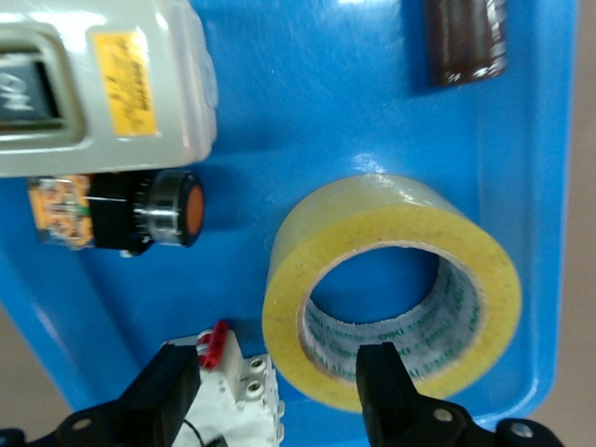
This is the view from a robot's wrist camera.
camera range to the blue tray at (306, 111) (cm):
16.7
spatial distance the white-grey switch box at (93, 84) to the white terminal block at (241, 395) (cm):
16.5
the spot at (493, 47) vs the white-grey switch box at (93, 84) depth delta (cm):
2.3
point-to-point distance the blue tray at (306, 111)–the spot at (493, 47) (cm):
7.8
